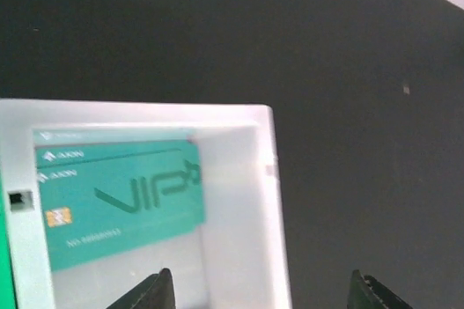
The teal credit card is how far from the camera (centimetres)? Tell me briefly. Somewhere near 19.5 centimeters.
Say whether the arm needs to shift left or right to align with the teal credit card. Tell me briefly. That's left.
